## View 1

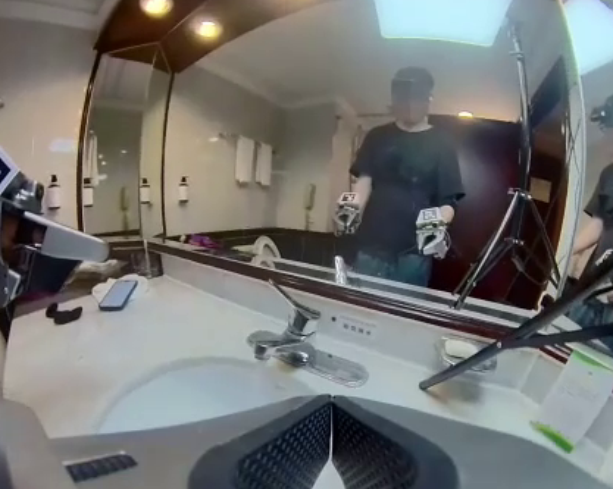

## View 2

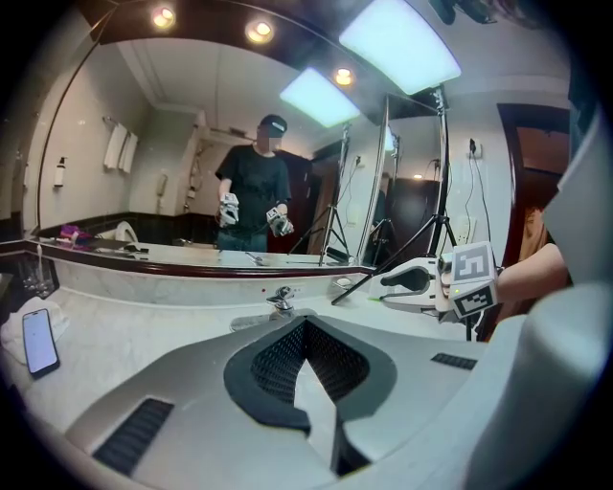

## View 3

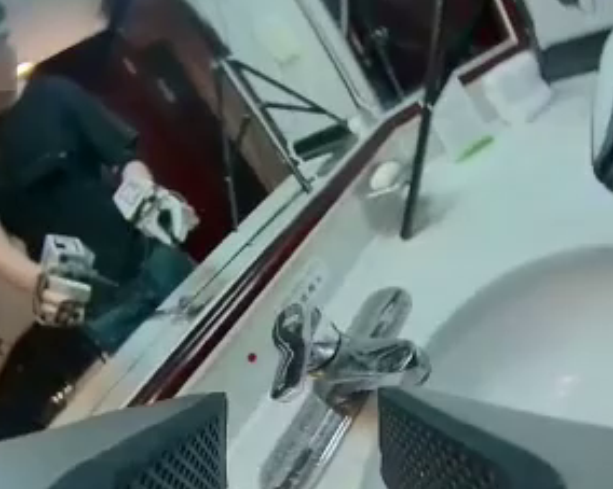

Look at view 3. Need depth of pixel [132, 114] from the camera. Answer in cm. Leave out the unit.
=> 160.2
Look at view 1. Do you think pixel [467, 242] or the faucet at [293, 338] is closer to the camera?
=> faucet at [293, 338]
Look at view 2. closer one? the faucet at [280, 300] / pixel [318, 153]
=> faucet at [280, 300]
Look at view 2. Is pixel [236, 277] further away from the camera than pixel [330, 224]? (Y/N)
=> N
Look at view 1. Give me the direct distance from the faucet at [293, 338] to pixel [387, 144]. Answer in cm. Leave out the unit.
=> 97.8
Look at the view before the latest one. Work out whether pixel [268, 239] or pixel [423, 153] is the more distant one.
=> pixel [268, 239]
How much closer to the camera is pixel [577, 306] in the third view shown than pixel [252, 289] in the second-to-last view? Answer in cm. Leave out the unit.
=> 16.0
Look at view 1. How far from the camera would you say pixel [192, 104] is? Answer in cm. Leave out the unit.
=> 139.4
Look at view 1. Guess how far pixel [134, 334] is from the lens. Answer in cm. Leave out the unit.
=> 43.6
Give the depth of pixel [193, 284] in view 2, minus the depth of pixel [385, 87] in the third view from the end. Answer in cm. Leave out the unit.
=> -135.8
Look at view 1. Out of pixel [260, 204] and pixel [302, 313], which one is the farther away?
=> pixel [260, 204]
